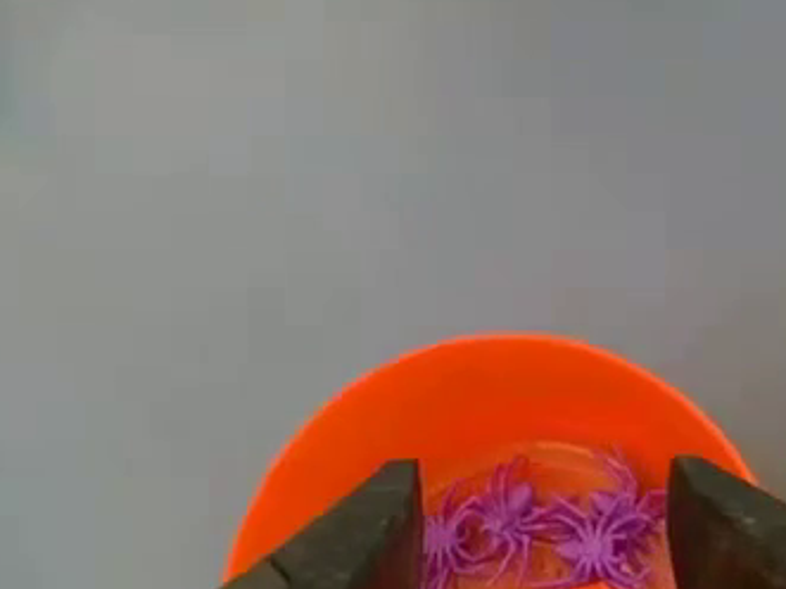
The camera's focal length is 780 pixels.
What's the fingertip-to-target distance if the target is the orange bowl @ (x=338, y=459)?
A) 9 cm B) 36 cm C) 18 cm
A
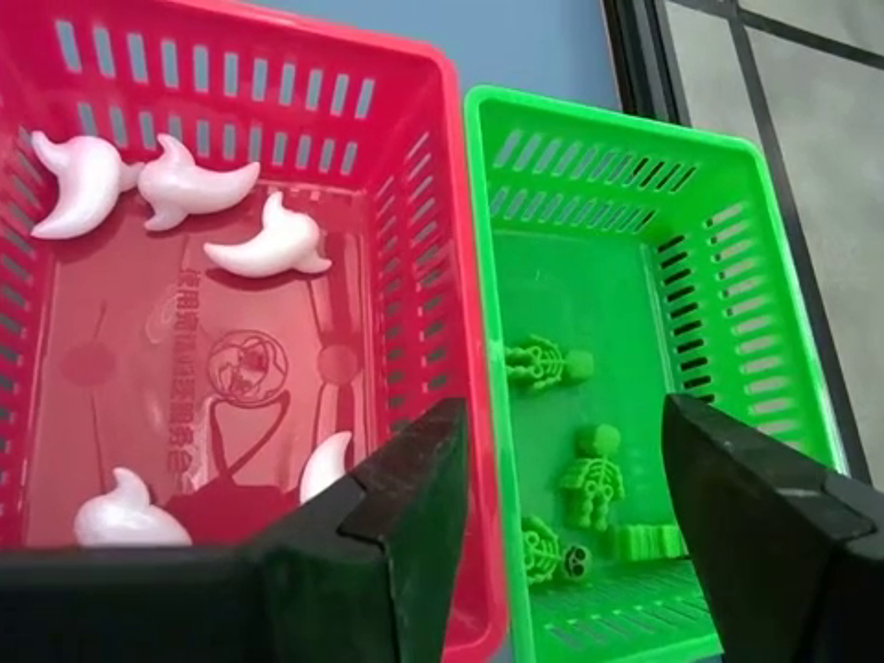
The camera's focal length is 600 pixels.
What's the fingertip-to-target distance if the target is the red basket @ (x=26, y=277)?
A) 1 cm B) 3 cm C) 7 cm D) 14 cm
D
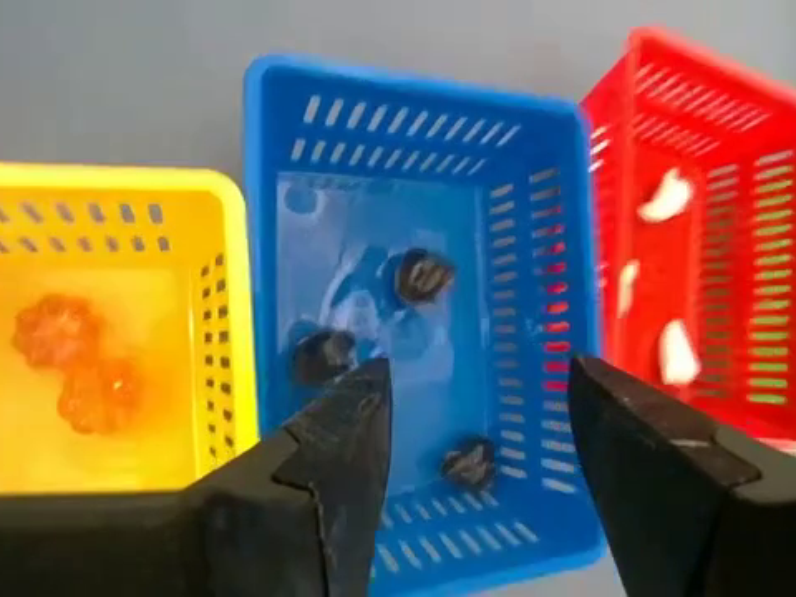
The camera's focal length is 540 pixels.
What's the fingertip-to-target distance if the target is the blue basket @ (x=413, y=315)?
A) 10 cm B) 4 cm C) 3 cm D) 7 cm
A
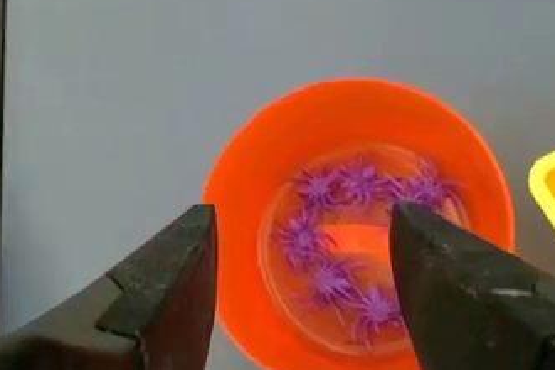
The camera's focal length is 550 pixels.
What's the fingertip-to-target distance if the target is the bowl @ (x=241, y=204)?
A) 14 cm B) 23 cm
A
